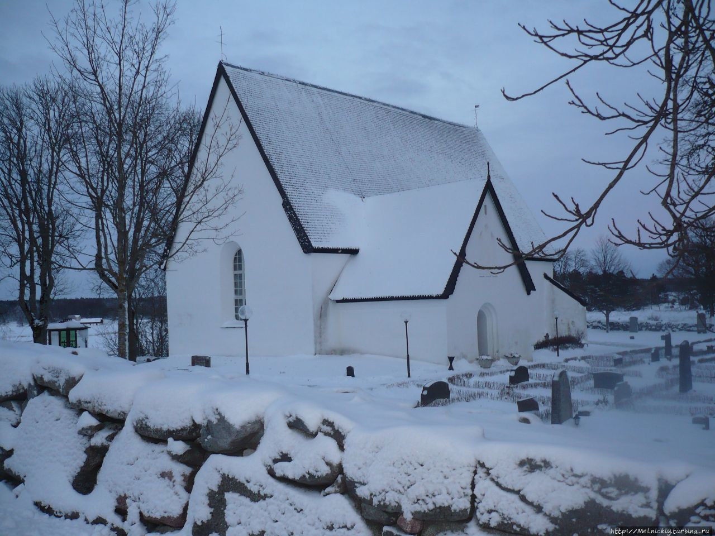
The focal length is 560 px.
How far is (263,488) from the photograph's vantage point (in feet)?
11.8

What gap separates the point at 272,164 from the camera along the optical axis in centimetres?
1770

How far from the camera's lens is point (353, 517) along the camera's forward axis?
3207mm

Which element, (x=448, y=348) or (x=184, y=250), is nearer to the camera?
(x=448, y=348)

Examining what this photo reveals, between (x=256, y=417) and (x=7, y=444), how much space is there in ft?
10.6

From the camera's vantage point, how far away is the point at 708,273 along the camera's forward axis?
3.66m

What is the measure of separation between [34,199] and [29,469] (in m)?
16.6

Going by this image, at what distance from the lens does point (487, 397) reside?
10.3 m

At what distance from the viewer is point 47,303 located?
829 inches

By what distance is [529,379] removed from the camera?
12906 millimetres

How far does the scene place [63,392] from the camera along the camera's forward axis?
5051 millimetres

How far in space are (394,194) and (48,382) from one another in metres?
15.2

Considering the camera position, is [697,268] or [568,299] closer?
[697,268]

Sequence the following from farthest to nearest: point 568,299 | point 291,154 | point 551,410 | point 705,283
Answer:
point 568,299 → point 291,154 → point 551,410 → point 705,283

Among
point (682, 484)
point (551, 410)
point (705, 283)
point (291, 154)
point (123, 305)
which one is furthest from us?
point (291, 154)

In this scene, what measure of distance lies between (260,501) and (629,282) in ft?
8.94

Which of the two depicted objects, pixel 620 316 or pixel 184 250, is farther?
pixel 620 316

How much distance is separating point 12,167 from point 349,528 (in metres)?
20.2

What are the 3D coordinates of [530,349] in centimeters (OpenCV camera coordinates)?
(583, 273, 1884)

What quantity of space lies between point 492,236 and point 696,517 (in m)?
15.6

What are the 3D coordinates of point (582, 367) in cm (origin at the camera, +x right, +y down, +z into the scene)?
(574, 253, 1430)

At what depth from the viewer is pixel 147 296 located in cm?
3838

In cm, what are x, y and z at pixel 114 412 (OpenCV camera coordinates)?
(-198, 118, 457)
